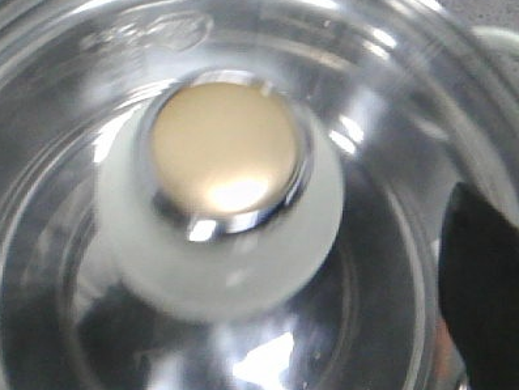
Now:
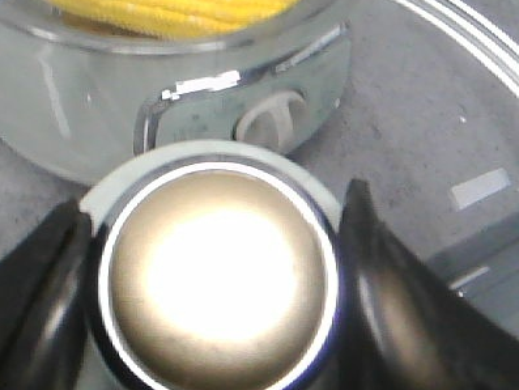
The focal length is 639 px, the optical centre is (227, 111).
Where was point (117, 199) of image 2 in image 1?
moved
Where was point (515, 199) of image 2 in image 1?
out of view
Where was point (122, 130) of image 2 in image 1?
out of view
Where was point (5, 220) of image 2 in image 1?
out of view
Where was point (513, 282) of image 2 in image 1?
out of view
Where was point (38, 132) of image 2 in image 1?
out of view
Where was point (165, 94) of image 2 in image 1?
out of view
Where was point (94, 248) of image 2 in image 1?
on the gripper
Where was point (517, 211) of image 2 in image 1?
out of view
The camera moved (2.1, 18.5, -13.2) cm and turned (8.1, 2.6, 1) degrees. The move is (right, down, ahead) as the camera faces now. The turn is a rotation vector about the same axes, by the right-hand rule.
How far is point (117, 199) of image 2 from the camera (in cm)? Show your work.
In image 1: it moved, so can't triangulate
Depth ~ 11.7 cm
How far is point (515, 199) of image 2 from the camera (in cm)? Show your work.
In image 1: out of view, so can't triangulate
Depth ~ 39.3 cm
